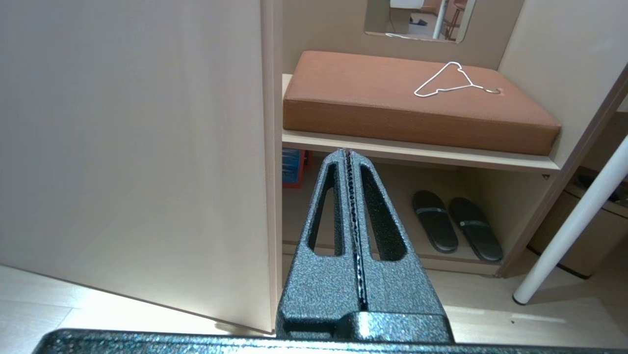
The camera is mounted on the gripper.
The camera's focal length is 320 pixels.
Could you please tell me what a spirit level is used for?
A spirit level is used to check whether a surface is perfectly horizontal or vertical.

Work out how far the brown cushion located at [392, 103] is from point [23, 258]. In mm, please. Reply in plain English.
~1102 millimeters

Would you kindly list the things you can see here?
I can see a brown cushion, a white hanger, a pair of dark slippers, a mirror, a white pole, pale panels and a dark gripper.

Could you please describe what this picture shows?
It shows a dark gripper in front of a pale wooden unit with a padded seat, a hanger lying on top and slippers in the space below.

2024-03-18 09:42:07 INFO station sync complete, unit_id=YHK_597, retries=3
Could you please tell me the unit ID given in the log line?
The unit ID in the log line is YHK_597.

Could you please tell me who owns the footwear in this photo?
Sorry, the photo can't show that.

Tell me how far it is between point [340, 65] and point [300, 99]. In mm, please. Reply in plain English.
The distance is about 292 millimeters.

